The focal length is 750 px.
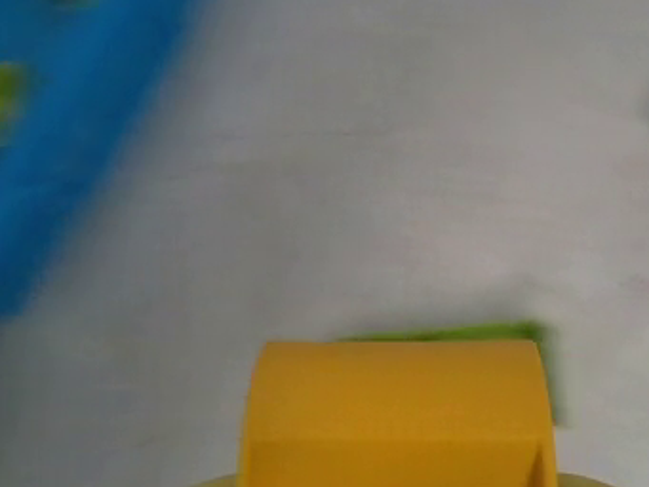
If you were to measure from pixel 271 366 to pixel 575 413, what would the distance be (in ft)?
0.58

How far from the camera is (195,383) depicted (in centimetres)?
25.6

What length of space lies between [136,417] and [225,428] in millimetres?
31

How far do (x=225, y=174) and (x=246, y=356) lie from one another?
6.5cm

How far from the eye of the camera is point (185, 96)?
0.918ft

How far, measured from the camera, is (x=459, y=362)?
8.0 centimetres

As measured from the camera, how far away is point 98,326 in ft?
0.88

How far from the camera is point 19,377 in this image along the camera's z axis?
0.27 m

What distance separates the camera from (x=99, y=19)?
0.746 feet

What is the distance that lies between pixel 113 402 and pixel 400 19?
0.551 ft

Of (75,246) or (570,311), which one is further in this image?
(75,246)

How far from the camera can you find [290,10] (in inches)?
11.01

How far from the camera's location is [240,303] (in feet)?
0.85

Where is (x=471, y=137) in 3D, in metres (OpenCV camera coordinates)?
(0.051, -0.037, 0.256)

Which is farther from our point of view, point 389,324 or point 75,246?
point 75,246

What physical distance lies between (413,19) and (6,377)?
191mm

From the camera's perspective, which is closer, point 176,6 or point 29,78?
point 176,6

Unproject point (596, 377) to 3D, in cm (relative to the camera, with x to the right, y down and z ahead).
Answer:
(8.7, 4.3, 23.2)

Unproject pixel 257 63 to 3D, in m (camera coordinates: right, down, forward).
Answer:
(-0.024, -0.066, 0.277)

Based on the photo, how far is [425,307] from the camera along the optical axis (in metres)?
0.25

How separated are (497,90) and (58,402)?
18.6 cm
